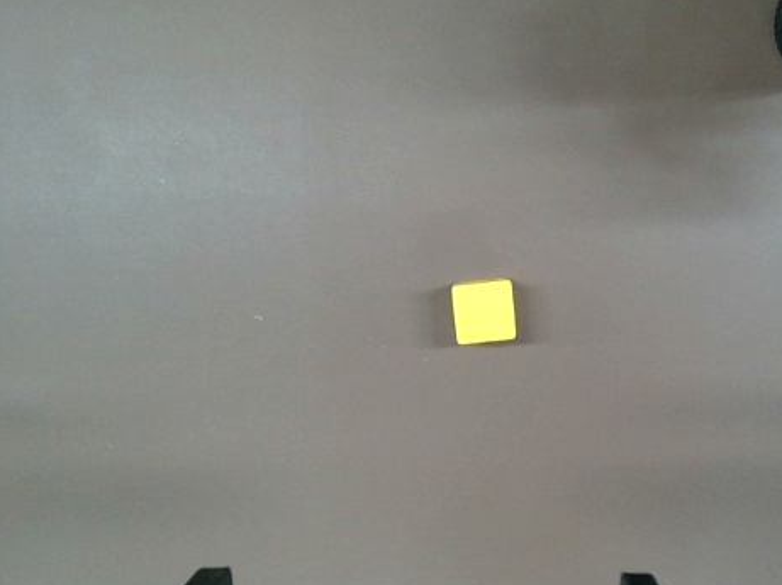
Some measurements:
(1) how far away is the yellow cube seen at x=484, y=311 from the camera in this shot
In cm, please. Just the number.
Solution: 54.1
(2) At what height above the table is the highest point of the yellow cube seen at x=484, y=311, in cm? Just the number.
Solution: 5.1
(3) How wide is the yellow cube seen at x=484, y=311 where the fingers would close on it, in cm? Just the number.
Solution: 5.0
